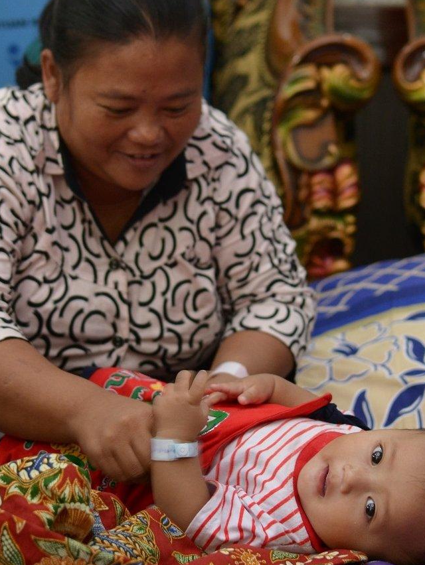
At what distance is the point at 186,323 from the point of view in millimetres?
1458

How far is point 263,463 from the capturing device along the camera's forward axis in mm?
1170

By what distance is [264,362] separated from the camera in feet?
4.69

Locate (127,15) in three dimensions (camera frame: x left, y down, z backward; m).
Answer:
(0.11, -0.33, -1.21)

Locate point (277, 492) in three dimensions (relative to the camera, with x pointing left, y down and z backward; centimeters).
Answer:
(-8, 25, -113)

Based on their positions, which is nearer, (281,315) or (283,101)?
(281,315)

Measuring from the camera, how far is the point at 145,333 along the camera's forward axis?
143 centimetres

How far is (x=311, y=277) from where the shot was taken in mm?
2216

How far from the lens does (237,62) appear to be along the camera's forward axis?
248 centimetres

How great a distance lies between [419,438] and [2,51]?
170 centimetres

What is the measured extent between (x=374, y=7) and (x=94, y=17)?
1831 mm

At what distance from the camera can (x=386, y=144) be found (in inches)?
119

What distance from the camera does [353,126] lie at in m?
2.22

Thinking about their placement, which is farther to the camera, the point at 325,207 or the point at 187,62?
the point at 325,207

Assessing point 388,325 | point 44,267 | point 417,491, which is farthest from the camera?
point 388,325

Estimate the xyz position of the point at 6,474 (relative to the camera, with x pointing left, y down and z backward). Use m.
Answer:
(0.21, 0.20, -0.98)

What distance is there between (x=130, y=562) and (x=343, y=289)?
120cm

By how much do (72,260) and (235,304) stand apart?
292 mm

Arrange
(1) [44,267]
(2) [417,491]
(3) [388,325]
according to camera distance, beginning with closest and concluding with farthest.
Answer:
(2) [417,491] < (1) [44,267] < (3) [388,325]

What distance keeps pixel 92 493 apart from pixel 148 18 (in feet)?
1.94

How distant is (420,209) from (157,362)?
3.16 ft

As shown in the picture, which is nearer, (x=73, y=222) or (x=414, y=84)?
(x=73, y=222)

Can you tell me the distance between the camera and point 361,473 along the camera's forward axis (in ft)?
3.63
